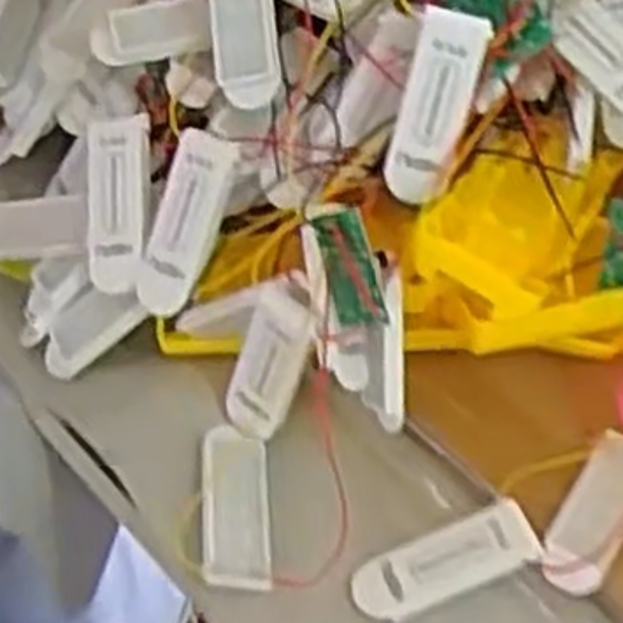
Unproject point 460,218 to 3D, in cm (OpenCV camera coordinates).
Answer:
(4.6, -2.9, 38.2)

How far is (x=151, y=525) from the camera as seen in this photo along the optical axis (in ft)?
1.273

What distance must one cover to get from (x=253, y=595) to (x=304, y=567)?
0.018m

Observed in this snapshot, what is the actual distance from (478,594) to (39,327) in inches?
6.57

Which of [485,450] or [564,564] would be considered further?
[485,450]

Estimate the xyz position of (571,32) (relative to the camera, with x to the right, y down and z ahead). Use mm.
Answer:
(83, -89, 388)

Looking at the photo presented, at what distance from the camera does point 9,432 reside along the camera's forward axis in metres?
0.428

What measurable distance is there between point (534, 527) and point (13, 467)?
0.176 metres

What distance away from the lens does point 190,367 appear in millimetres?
420

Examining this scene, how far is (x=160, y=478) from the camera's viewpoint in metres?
0.397

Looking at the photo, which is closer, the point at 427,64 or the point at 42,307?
the point at 427,64

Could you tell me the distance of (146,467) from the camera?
399 mm

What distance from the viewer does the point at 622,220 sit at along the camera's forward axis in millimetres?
402

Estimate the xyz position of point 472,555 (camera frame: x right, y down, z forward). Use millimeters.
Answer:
(49, 74, 380)

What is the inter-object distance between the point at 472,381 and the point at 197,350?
0.310ft

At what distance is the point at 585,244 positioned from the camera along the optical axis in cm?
40.2

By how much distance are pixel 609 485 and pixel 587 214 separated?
0.090 m

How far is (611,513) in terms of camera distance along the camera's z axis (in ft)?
1.276

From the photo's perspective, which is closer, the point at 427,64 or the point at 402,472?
the point at 427,64

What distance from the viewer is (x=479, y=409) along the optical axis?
1.387 feet
